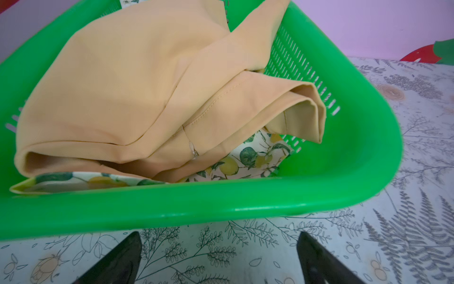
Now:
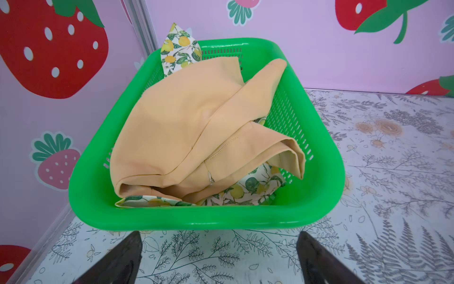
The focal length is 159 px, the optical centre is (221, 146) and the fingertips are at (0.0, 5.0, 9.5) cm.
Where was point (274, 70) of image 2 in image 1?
[275, 6]
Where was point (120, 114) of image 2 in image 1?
[43, 56]
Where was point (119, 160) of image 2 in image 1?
[36, 118]
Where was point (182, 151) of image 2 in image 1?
[150, 112]
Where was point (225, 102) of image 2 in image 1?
[210, 44]
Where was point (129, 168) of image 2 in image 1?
[55, 131]
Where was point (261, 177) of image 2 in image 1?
[259, 147]
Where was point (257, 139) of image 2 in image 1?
[258, 90]
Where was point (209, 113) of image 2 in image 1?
[188, 60]
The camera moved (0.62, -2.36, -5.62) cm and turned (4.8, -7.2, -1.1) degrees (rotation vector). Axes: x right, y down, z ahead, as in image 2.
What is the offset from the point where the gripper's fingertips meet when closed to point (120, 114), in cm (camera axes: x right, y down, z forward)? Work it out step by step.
In image 1: (43, 56)
Lens distortion: small
With the camera's turn undone = (43, 56) rotated by (-4.8, 7.2, 1.1) degrees = (90, 79)
Parallax in y = 79 - 114 = -35 px
Pixels from centre = 79 - 146 = -67 px
Depth = (focal length × move down - pixels from centre × move ahead) / parallax = (159 × (-2.36) - (-67) × (-5.62)) / (-35) = (-375.24 - 376.54) / (-35) = -751.78 / (-35) = 21.5 cm
Right of the camera = (x - centre x) × depth / focal length = (120 - 221) × 21.5 / 159 = -13.7 cm
Down from the camera = (y - centre y) × depth / focal length = (114 - 146) × 21.5 / 159 = -4.3 cm
Offset = (right, down, depth) - fingertips = (-13.7, -4.3, 21.5) - (0.0, 5.0, 9.5) = (-13.7, -9.3, 12.0) cm
If I closed now, would that point be between the fingertips? no
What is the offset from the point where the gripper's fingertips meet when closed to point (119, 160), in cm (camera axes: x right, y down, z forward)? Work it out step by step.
In image 1: (36, 118)
Lens distortion: small
With the camera's turn undone = (36, 118) rotated by (-4.8, 7.2, 1.1) degrees = (79, 131)
Parallax in x = 79 - 119 = -40 px
Pixels from centre = 79 - 221 = -142 px
Depth = (focal length × move right - pixels from centre × move ahead) / parallax = (159 × 0.62 - (-142) × (-5.62)) / (-40) = (98.58 - 798.04) / (-40) = -699.46 / (-40) = 17.5 cm
Right of the camera = (x - centre x) × depth / focal length = (119 - 221) × 17.5 / 159 = -11.2 cm
Down from the camera = (y - centre y) × depth / focal length = (160 - 146) × 17.5 / 159 = 1.5 cm
Offset = (right, down, depth) - fingertips = (-11.2, 1.5, 17.5) - (0.0, 5.0, 9.5) = (-11.2, -3.5, 8.0) cm
If I closed now, would that point be between the fingertips? no
